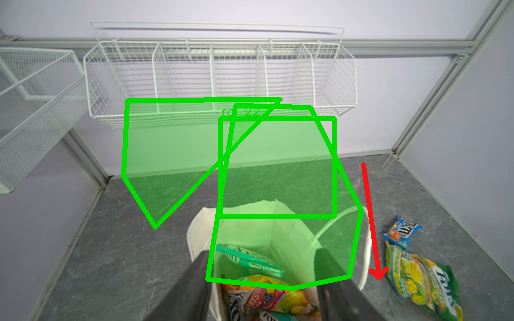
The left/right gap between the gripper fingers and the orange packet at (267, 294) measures 0.5 inches right.
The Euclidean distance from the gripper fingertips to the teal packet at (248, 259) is 10.0 inches.
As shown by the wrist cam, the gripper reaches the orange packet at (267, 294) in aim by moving down.
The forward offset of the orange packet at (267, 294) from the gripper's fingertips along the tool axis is 4.2 inches.
